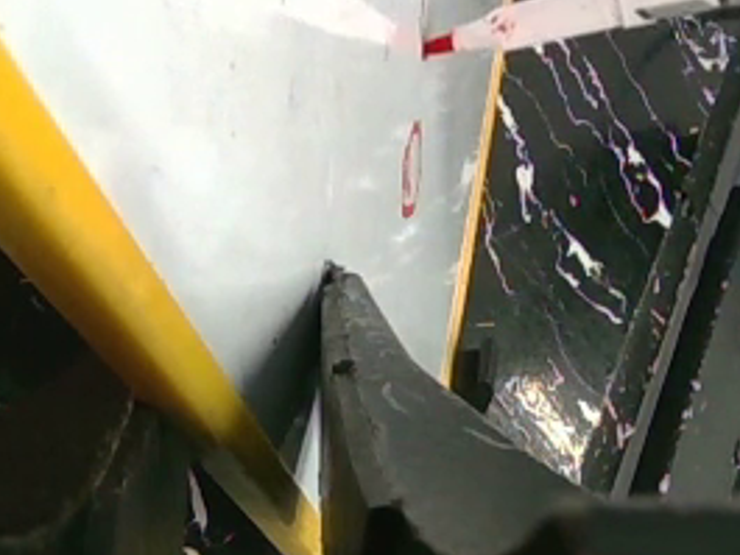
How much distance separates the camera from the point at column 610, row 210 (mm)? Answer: 433mm
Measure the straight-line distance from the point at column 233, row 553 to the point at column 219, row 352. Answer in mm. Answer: 175mm
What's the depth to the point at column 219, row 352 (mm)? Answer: 112mm
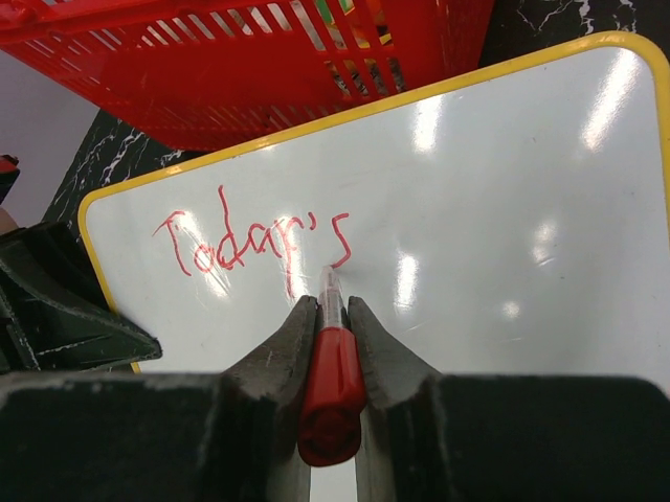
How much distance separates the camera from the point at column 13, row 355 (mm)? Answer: 285mm
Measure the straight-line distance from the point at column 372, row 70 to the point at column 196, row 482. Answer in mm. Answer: 272mm
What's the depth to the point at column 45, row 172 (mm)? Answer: 650mm
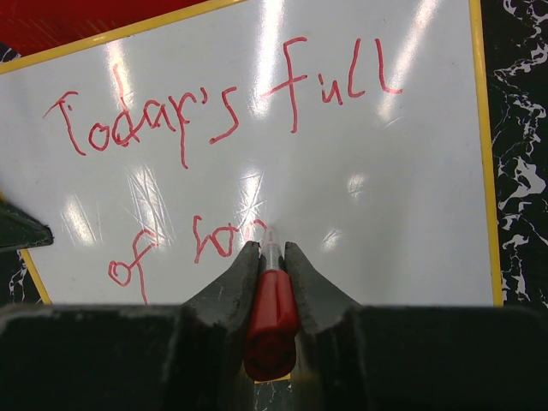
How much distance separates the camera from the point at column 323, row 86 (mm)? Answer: 217mm
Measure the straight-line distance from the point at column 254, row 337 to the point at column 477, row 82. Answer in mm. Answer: 217mm
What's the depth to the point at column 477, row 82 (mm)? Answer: 210mm
